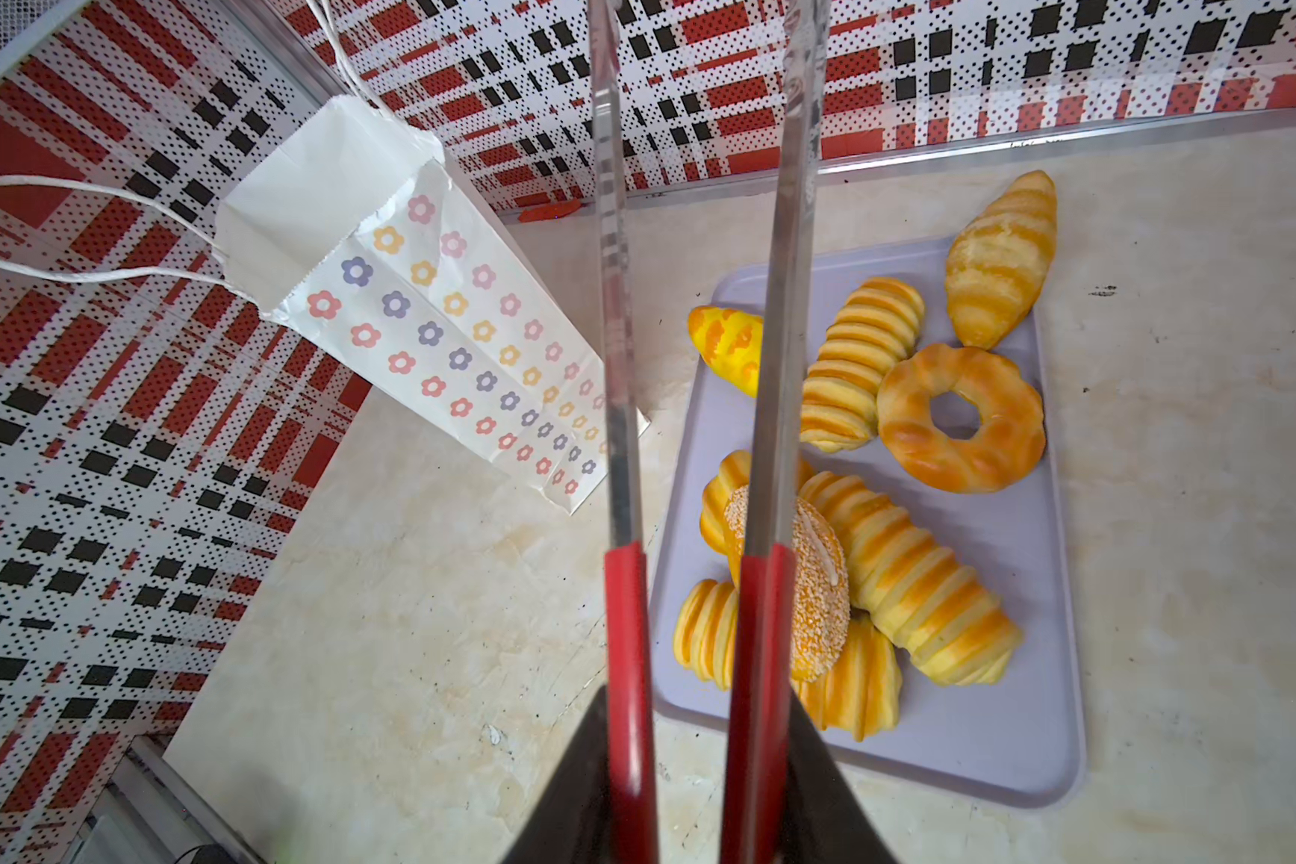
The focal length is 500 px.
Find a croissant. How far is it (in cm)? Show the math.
Position in the image: (999, 256)
Endpoints: (969, 224), (1039, 294)
Span in pixels = sqrt((1039 - 969)^2 + (294 - 224)^2) = 99 px
Real span: about 6.8 cm
Depth = focal length * real span / span in pixels = 500 * 6.8 / 99 = 34.3 cm
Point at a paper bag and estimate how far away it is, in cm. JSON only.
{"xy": [431, 331], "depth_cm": 30.5}
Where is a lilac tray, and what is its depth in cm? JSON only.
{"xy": [999, 741], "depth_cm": 27.8}
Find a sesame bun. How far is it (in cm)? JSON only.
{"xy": [821, 569], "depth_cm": 27.5}
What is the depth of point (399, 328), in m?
0.294
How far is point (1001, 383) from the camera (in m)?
0.336
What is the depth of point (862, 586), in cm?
29.7
